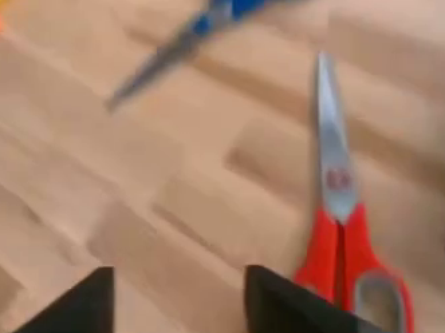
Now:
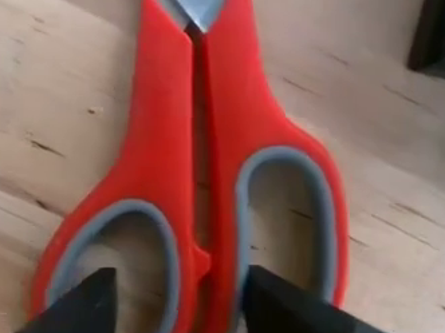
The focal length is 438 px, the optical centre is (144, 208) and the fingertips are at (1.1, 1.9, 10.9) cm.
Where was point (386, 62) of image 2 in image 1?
[436, 244]
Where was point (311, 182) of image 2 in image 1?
[394, 294]
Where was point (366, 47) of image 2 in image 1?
[426, 237]
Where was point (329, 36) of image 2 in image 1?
[406, 231]
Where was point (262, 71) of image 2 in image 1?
[369, 240]
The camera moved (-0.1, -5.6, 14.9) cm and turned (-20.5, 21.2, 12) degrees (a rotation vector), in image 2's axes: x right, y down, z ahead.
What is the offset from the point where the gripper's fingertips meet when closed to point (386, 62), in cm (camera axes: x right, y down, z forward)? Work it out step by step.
Same point in image 1: (436, 244)
Lens distortion: small
Without the rotation = (436, 244) rotated by (20.5, -21.2, -12) degrees = (235, 50)
Parallax in x = 235 - 386 = -151 px
Pixels from centre = 235 - 144 = 91 px
Depth = (focal length * move right - pixels from centre * move ahead) / parallax = (438 * (-0.1) - 91 * 14.9) / (-151) = (-43.8 - 1355.9) / (-151) = -1399.7 / (-151) = 9.3 cm
Right of the camera = (x - centre x) * depth / focal length = (386 - 144) * 9.3 / 438 = 5.1 cm
Down from the camera = (y - centre y) * depth / focal length = (62 - 208) * 9.3 / 438 = -3.1 cm
From the fingertips = (right, down, depth) - fingertips = (5.1, -3.1, 9.3) - (1.1, 1.9, 10.9) = (4.0, -5.0, -1.6) cm
Would closing now pinch that exact spot? no
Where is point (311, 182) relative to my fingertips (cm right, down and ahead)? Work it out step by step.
Same point in image 1: (394, 294)
Lens distortion: small
Without the rotation = (394, 294) rotated by (20.5, -21.2, -12) degrees = (206, 102)
Parallax in x = 206 - 311 = -105 px
Pixels from centre = 206 - 144 = 62 px
Depth = (focal length * move right - pixels from centre * move ahead) / parallax = (438 * (-0.1) - 62 * 14.9) / (-105) = (-43.8 - 923.8) / (-105) = -967.6 / (-105) = 9.2 cm
Right of the camera = (x - centre x) * depth / focal length = (311 - 144) * 9.2 / 438 = 3.5 cm
Down from the camera = (y - centre y) * depth / focal length = (182 - 208) * 9.2 / 438 = -0.5 cm
From the fingertips = (right, down, depth) - fingertips = (3.5, -0.5, 9.2) - (1.1, 1.9, 10.9) = (2.4, -2.4, -1.7) cm
Would closing now pinch that exact spot? no
